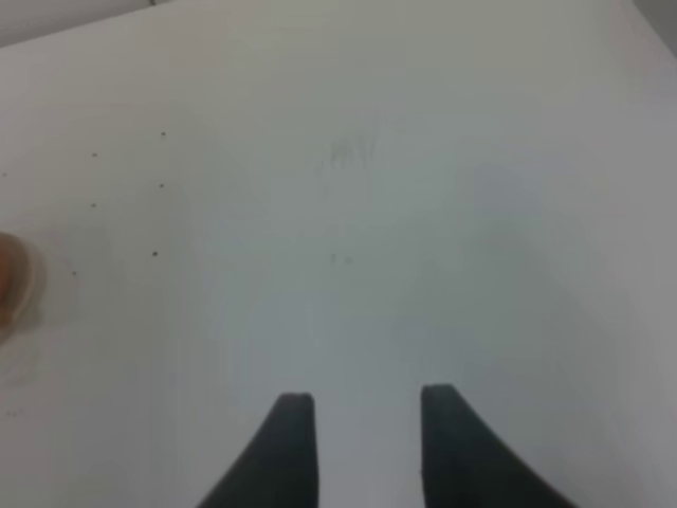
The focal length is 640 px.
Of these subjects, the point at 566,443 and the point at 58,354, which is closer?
the point at 566,443

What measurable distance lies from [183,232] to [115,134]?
0.135m

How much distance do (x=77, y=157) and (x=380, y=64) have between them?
26.5cm

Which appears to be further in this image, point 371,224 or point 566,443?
point 371,224

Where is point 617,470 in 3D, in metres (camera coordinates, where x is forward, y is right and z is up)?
(0.338, 0.143, -0.112)

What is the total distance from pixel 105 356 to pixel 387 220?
0.212m

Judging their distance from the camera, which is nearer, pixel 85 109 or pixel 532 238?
pixel 532 238

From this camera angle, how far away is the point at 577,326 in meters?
0.382

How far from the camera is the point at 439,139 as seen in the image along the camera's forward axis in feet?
1.577

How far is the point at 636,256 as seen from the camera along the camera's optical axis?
39.8 centimetres

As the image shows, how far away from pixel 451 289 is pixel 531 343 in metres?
0.059

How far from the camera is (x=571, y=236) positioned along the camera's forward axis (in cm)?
41.4

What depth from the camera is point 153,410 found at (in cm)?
40.6

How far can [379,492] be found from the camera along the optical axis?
35.3cm

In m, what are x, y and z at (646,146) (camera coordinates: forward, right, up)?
(0.440, 0.207, 0.073)

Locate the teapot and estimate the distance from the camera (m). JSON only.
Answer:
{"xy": [10, 277], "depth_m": 0.458}

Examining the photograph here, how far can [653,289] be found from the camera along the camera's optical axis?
38.5 cm

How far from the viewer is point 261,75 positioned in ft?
1.826
